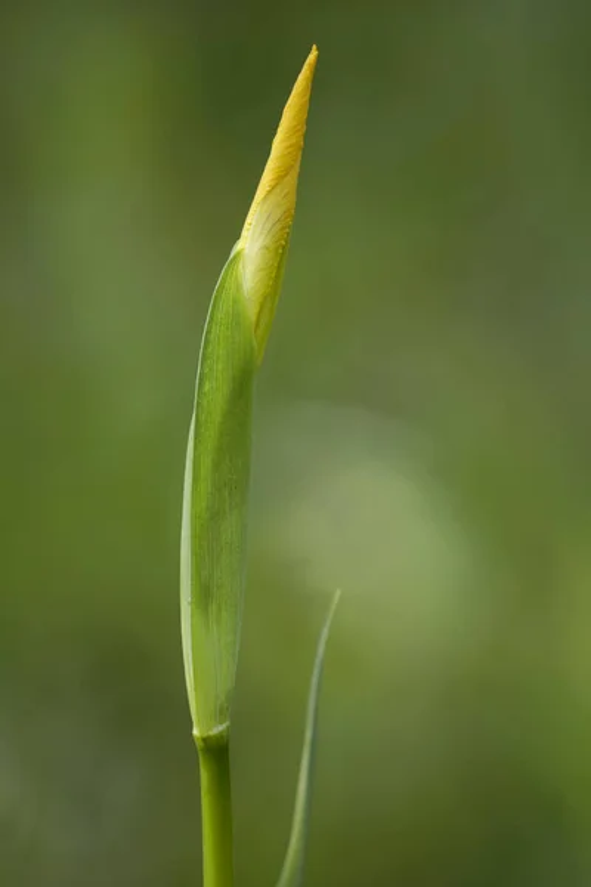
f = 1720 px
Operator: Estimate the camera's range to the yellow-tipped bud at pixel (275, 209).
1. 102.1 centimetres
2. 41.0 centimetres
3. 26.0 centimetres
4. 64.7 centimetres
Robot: 3
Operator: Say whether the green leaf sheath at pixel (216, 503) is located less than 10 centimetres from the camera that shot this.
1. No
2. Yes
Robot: 1
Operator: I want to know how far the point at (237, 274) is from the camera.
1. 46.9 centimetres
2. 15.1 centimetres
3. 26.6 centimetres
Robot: 3
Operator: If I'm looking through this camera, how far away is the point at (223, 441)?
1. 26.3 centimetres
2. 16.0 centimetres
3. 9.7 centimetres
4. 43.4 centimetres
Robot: 1
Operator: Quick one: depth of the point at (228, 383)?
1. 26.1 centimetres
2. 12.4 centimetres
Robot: 1
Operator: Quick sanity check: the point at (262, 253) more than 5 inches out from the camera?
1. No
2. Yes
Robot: 2
